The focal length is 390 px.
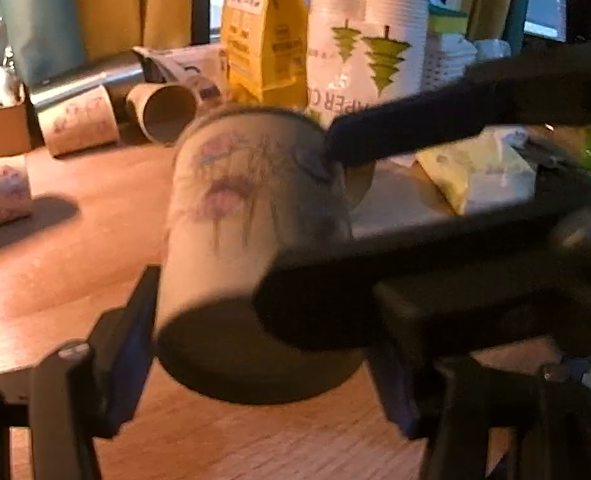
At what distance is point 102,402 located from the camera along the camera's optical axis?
69 millimetres

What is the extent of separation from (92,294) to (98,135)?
8.76 inches

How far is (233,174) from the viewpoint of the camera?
0.336 feet

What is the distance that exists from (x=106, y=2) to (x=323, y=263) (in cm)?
51.9

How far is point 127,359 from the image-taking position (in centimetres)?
8.2

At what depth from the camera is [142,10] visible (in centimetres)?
44.6

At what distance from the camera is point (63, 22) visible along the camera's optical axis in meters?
0.372

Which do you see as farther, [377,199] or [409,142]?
[377,199]

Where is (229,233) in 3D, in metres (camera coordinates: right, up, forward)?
(-0.015, 0.001, 0.092)

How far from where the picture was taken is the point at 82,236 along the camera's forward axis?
0.286 meters

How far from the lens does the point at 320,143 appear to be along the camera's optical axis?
12.6cm

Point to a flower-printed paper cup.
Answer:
(254, 252)

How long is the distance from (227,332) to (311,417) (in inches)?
5.46

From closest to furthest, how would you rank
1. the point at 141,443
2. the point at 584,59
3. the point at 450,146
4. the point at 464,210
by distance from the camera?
the point at 584,59
the point at 141,443
the point at 464,210
the point at 450,146

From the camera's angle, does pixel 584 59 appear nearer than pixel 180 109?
Yes

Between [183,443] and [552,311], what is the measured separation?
0.185m

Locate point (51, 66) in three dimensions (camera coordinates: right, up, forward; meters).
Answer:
(-0.314, 0.217, 0.400)

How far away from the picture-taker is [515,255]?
1.86 inches
